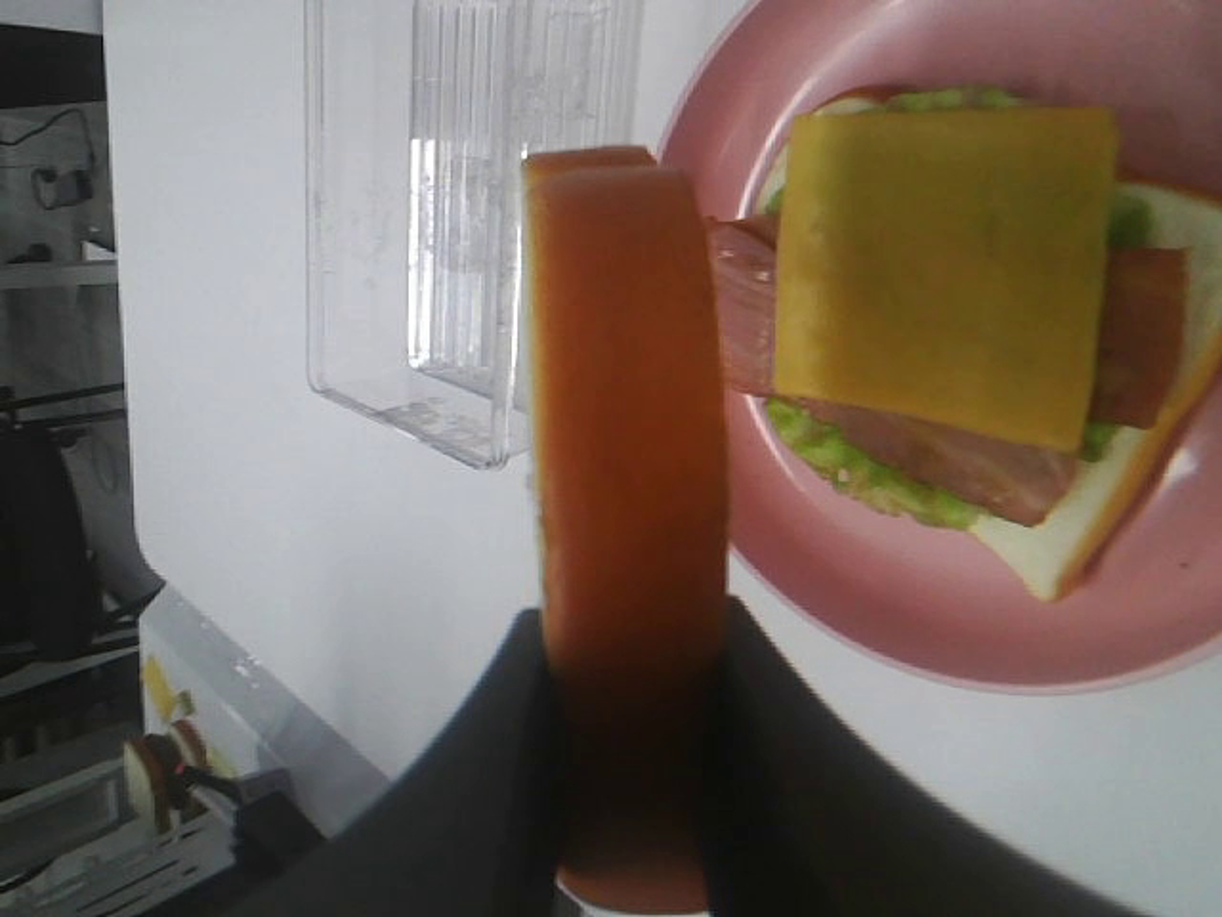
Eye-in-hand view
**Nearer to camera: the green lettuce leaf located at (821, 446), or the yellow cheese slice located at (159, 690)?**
The green lettuce leaf.

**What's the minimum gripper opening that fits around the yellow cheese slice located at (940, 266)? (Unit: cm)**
8.4cm.

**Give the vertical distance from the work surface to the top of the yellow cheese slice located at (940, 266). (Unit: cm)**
3.8cm.

